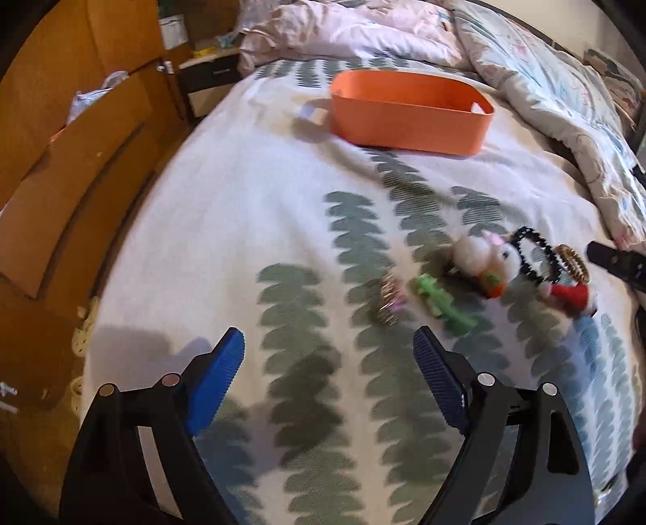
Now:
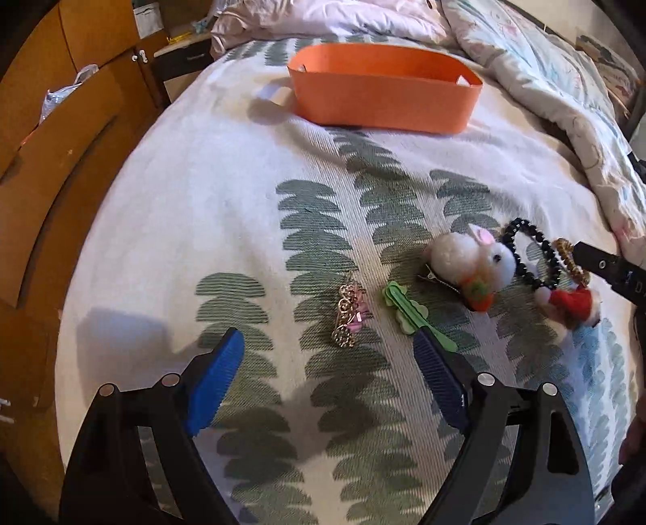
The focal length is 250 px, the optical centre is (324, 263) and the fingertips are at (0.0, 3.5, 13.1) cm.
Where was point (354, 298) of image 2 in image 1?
[393, 286]
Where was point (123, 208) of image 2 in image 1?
[174, 206]
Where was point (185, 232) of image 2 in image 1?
[243, 229]
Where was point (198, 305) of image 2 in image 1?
[258, 291]
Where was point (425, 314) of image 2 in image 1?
[450, 301]
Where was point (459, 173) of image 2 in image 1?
[475, 189]
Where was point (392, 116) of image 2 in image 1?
[418, 140]
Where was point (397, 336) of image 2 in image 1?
[428, 318]
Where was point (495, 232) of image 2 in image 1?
[504, 237]
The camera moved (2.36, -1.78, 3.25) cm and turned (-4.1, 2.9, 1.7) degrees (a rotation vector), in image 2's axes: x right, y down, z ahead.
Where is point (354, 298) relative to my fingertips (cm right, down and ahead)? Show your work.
Same point in image 1: (393, 286)
Lens distortion: small
Without the rotation = (393, 286) rotated by (4.1, -2.9, -1.7) degrees = (380, 266)
Shift in y = 266 - 298 = -32 px
Pixels from centre = 266 - 263 = 3 px
Depth = (focal length * move down - pixels from centre * move ahead) / shift = (250 * (-1.78) - 3 * 3.25) / (-32) = (-445 - 9.75) / (-32) = -454.75 / (-32) = 14.2 cm
Right of the camera = (x - centre x) * depth / focal length = (354 - 324) * 14.2 / 250 = 1.7 cm
Down from the camera = (y - centre y) * depth / focal length = (298 - 263) * 14.2 / 250 = 2.0 cm
From the fingertips = (right, down, depth) - fingertips = (1.7, 2.0, 14.2) - (0.0, 3.5, 13.1) = (1.7, -1.5, 1.1) cm
Between the fingers? maybe
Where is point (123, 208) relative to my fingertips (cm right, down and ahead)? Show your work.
Same point in image 1: (174, 206)
Lens distortion: too large to triangulate
Depth ~ 18.1 cm
Right of the camera ~ -19.6 cm
Down from the camera ~ -5.3 cm
From the fingertips = (right, down, depth) - fingertips = (-19.6, -5.3, 18.1) - (0.0, 3.5, 13.1) = (-19.6, -8.8, 5.0) cm
Between the fingers? no
